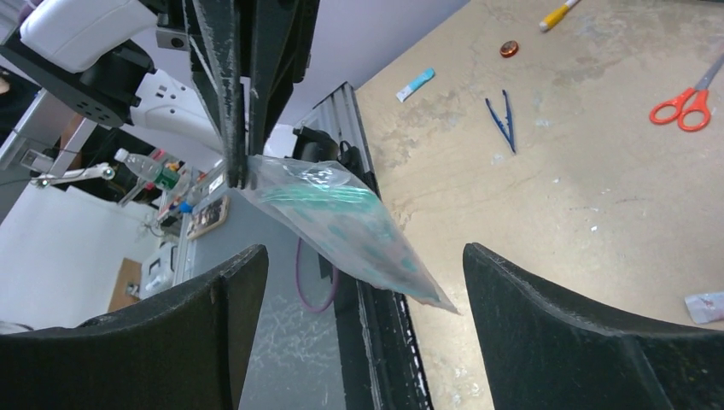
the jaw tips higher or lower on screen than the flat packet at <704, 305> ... Higher.
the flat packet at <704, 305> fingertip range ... 32.1 centimeters.
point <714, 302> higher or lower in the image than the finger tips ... Lower.
